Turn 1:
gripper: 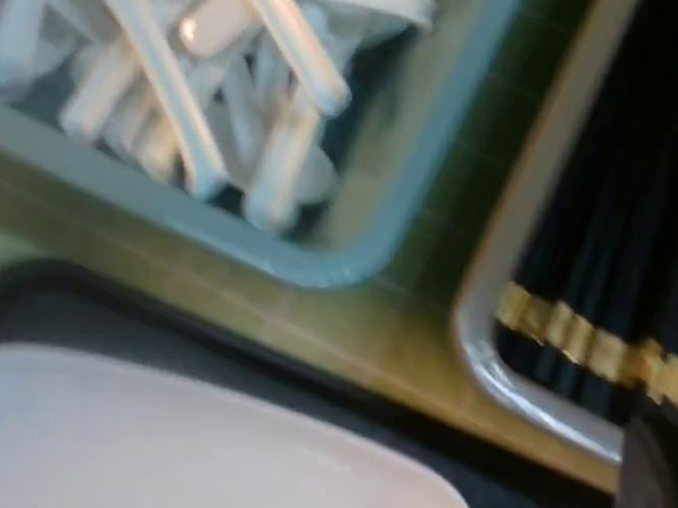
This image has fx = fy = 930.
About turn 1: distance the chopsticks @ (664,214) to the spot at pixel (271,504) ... 21.9 centimeters
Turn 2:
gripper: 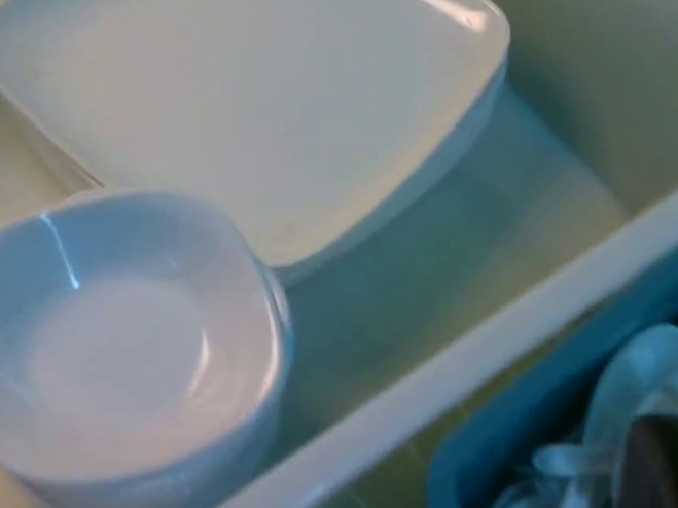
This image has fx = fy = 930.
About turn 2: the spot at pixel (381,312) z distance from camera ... 53.0 centimeters
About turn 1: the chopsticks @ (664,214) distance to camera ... 42.7 centimeters
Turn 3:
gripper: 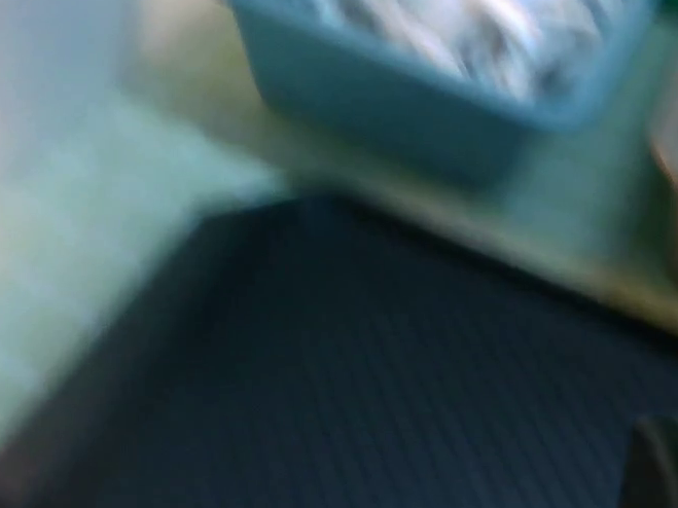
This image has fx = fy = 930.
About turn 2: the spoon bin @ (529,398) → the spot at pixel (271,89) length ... 24.1 centimeters
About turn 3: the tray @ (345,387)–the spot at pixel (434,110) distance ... 14.2 centimeters
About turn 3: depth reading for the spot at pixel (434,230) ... 45.8 centimeters
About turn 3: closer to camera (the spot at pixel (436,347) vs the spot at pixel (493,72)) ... the spot at pixel (436,347)
